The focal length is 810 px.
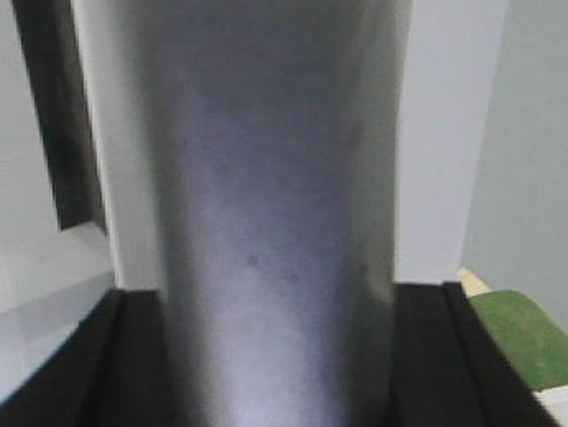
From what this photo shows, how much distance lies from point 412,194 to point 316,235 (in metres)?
0.212

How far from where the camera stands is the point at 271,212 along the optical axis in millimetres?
87

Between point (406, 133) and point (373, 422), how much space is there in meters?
0.186

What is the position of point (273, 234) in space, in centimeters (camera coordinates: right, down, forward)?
(-0.1, 0.2, 8.8)

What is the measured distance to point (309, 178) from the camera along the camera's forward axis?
0.086 metres

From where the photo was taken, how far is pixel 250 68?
7.9 centimetres

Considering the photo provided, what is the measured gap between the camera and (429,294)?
0.105m

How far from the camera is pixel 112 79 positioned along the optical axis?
0.083m

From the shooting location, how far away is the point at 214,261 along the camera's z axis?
0.089 meters

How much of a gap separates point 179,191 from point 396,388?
3.2cm

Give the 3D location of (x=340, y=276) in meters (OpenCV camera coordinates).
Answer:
(0.006, 0.007, 0.091)

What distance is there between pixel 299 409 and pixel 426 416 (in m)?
0.016

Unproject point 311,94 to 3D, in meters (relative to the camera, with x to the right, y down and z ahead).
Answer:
(0.003, -0.012, 0.081)

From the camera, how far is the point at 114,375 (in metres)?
0.093

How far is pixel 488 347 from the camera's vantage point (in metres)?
0.099

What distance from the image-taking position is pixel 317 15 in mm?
77

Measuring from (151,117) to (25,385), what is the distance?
0.104 ft
